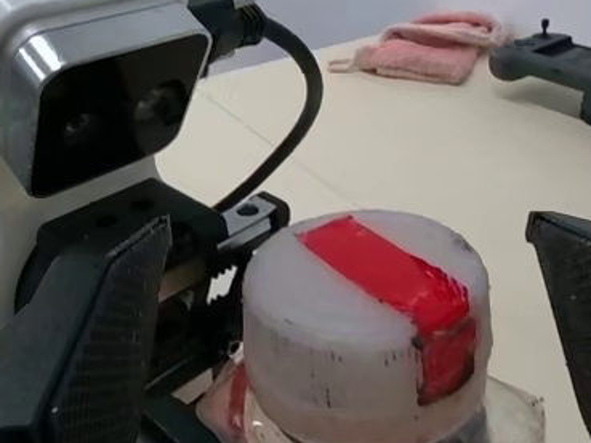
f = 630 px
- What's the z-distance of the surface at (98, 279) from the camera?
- about 7.5 cm
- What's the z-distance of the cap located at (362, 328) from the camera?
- about 9.4 cm
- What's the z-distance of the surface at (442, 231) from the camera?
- about 11.2 cm
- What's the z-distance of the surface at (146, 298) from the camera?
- about 9.0 cm
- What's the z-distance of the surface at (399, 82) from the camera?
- about 73.7 cm
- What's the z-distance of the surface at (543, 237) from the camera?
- about 9.9 cm
